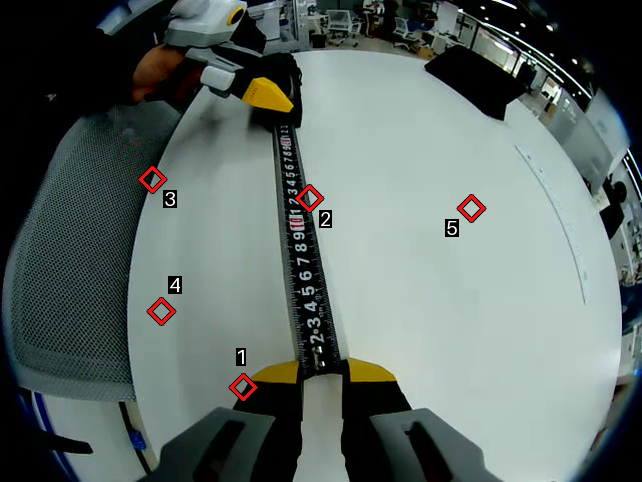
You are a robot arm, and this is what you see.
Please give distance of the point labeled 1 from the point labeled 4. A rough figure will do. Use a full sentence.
Measured in 3D, the distance from the point labeled 1 to the point labeled 4 is 95mm.
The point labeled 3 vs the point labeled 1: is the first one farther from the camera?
Yes
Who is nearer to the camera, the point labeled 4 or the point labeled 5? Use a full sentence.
Comparing the point labeled 4 with the point labeled 5, the nearer to the camera is the point labeled 4.
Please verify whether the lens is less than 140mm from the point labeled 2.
No
